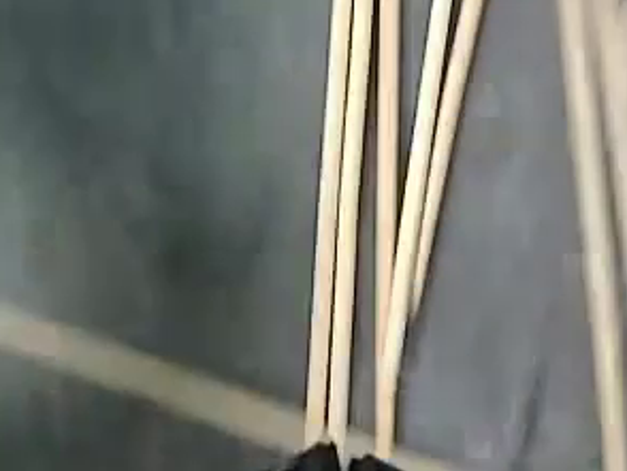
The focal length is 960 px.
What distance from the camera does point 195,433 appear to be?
11.06 inches

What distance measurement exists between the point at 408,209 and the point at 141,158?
80 mm

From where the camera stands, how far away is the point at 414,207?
28.0 cm

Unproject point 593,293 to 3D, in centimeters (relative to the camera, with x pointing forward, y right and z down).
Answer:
(27.5, 8.2, 1.7)

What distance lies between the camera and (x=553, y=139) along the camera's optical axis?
0.283 metres

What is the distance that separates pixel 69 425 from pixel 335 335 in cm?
8.1

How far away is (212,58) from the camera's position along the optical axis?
0.295 m

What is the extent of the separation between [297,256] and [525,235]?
68mm

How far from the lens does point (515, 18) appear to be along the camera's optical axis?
29.0 centimetres

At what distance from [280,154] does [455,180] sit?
2.06 inches

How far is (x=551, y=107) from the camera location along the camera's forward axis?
0.285m

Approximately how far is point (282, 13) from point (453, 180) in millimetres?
71

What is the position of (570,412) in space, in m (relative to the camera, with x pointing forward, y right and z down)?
(0.272, 0.075, 0.052)

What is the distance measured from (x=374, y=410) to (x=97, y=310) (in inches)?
3.38

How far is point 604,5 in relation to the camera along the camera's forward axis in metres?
0.287

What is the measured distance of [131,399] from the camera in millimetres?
284

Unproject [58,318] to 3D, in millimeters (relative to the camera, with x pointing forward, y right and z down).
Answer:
(288, -74, 25)

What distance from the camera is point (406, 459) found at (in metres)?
0.275
